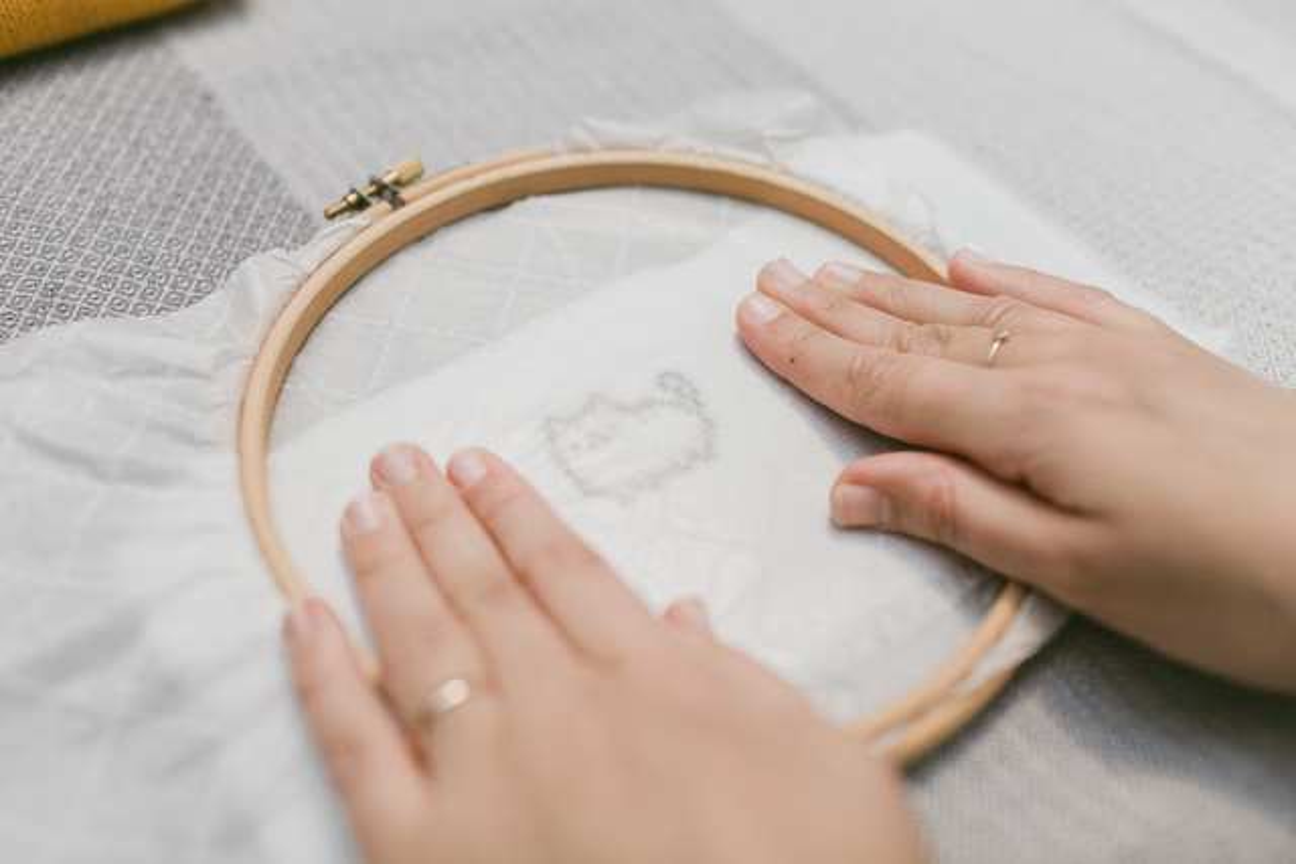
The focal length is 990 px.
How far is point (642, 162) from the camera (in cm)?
28.1
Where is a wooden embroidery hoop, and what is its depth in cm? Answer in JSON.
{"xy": [580, 175], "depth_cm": 28.1}
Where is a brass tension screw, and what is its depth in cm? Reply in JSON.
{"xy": [379, 189], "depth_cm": 26.1}
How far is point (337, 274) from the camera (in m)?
0.248
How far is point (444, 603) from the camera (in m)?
0.195
